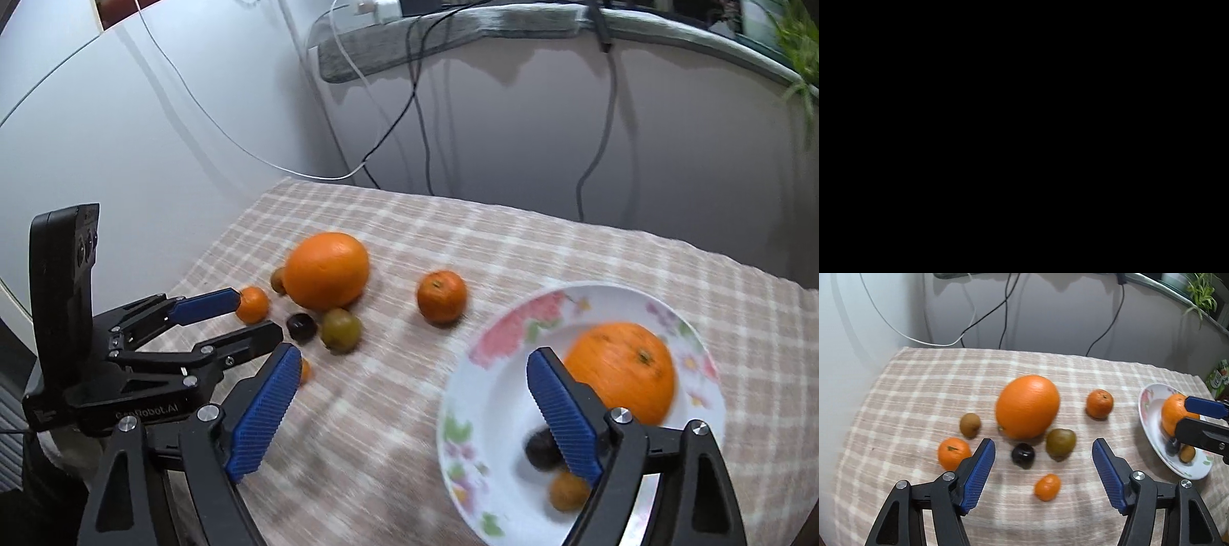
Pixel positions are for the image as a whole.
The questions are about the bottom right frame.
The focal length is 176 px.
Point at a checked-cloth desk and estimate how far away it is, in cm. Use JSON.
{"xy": [913, 388], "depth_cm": 21.5}
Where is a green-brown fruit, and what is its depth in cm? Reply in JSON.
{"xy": [1060, 443], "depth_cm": 17.4}
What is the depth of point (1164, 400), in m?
0.255
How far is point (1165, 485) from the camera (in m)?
0.065
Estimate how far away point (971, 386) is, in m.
0.238
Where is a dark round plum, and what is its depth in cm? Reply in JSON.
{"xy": [1022, 454], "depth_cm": 16.5}
